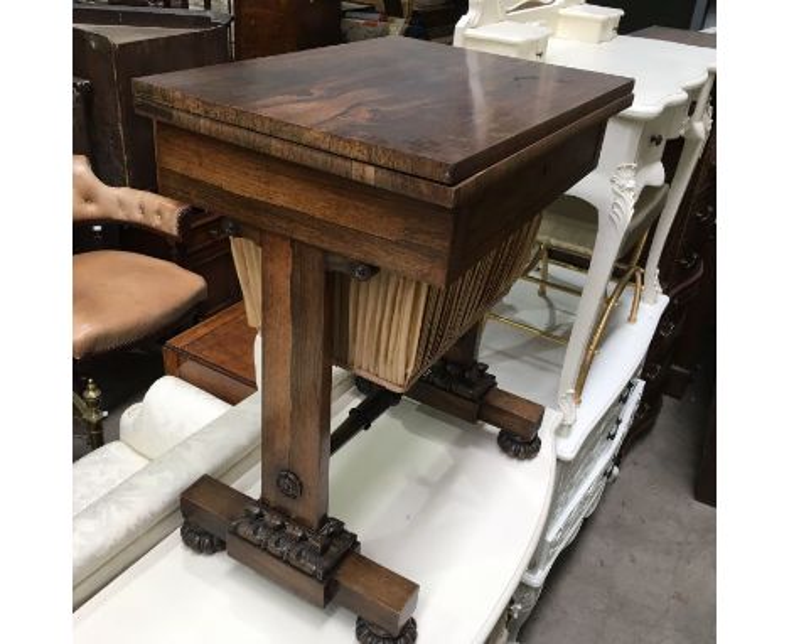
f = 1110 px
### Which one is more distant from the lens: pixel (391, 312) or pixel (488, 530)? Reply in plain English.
Of pixel (391, 312) and pixel (488, 530), the more remote from the camera is pixel (488, 530).

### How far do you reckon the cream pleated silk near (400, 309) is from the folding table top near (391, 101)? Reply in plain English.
The distance separating the cream pleated silk near (400, 309) and the folding table top near (391, 101) is roughly 27cm.

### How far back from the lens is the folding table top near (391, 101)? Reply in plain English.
Along the camera's viewing axis, the folding table top near (391, 101) is 136cm out.

